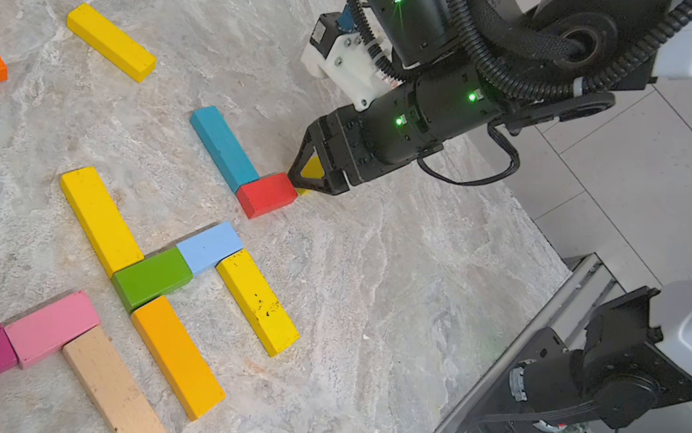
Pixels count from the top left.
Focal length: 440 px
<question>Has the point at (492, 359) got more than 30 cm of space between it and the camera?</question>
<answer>yes</answer>
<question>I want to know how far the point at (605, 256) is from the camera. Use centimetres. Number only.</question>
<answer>75.5</answer>
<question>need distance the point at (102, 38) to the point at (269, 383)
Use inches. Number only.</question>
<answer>13.8</answer>
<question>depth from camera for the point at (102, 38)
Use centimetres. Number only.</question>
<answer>40.8</answer>
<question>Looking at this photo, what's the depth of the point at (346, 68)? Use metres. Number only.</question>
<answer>0.421</answer>
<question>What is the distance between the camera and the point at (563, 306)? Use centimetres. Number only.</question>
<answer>64.3</answer>
